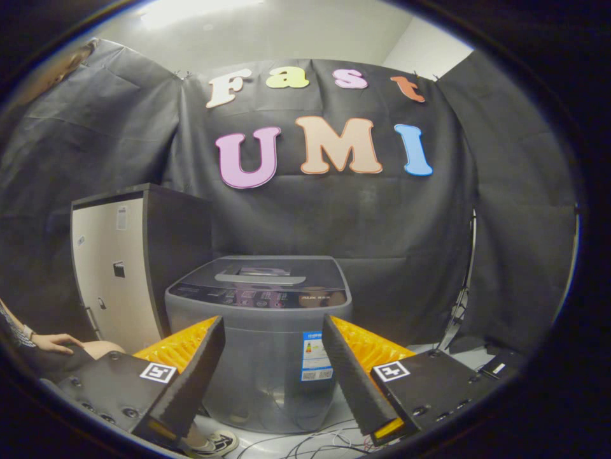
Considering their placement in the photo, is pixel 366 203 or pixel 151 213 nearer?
pixel 151 213

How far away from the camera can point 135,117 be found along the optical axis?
56.1 cm

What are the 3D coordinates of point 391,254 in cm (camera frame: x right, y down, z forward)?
(36.4, 11.3, 81.9)

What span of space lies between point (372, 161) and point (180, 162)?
2.895ft

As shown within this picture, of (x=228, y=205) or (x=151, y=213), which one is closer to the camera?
(x=151, y=213)

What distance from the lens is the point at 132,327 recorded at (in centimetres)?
31.8

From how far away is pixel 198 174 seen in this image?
838 millimetres

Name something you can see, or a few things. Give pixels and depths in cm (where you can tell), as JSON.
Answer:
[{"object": "tall cabinet", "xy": [121, 268], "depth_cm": 31.8}, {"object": "top-loading washing machine", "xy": [258, 331]}]

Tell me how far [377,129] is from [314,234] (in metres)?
0.631

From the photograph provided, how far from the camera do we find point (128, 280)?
12.48 inches

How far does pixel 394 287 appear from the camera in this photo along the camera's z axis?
82.0 cm

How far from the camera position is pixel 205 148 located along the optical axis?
2.741 ft

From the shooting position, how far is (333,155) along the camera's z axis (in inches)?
31.67

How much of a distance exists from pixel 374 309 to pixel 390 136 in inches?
35.03

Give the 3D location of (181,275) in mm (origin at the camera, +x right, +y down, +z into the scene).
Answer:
(-300, 126, 431)

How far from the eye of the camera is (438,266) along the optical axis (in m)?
0.825

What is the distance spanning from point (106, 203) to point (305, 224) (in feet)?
2.242
